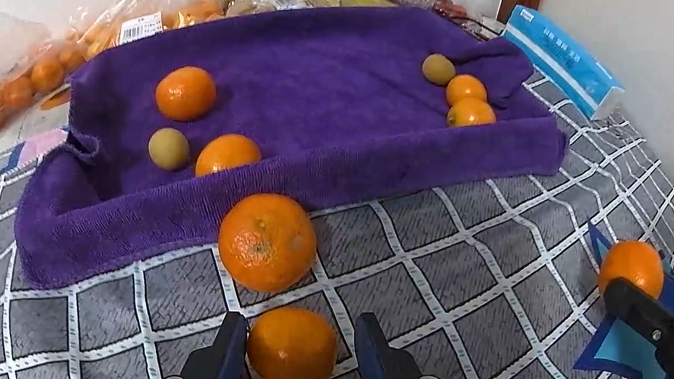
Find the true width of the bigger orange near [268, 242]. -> 4.0 cm.
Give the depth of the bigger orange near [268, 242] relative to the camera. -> 12.9 cm.
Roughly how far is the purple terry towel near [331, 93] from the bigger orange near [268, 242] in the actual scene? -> 15.2 cm.
